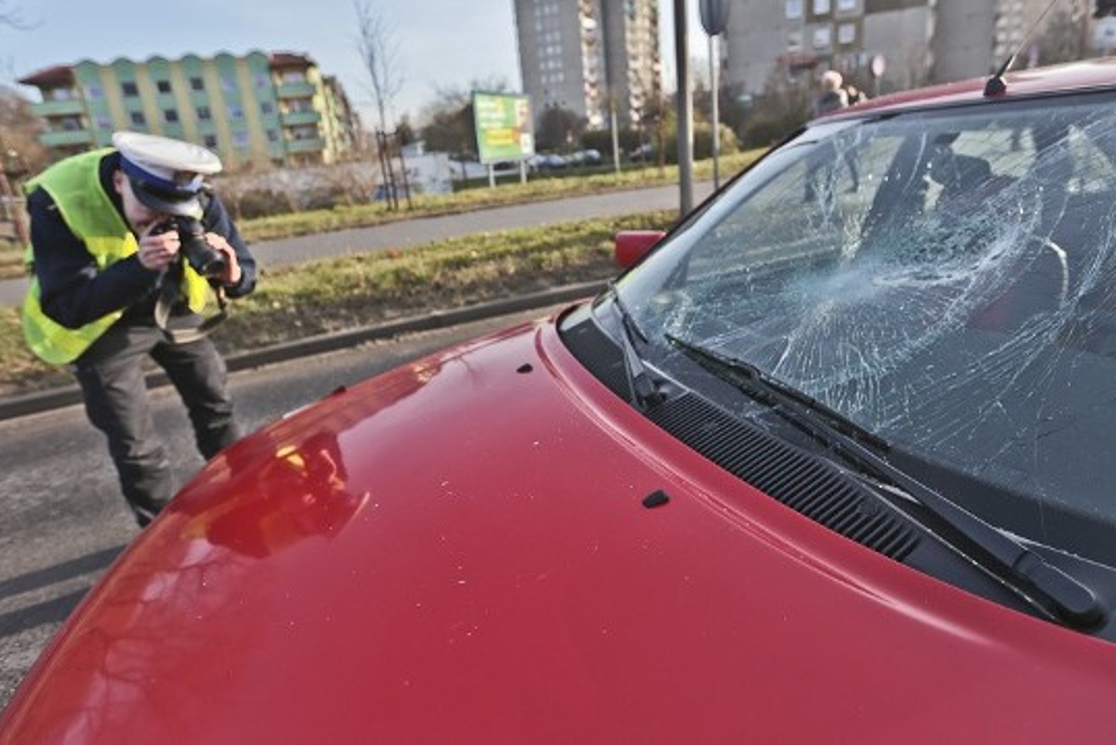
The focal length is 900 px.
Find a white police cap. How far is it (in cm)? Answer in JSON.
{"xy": [166, 171], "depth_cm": 264.0}
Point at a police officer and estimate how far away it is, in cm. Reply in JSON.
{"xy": [135, 293], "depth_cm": 275.2}
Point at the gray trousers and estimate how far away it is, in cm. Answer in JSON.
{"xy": [133, 414], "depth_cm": 296.8}
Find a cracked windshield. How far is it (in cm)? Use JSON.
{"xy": [1005, 304], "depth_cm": 169.3}
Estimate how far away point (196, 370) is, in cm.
324.1
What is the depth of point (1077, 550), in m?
1.338
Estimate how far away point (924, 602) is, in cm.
131.4
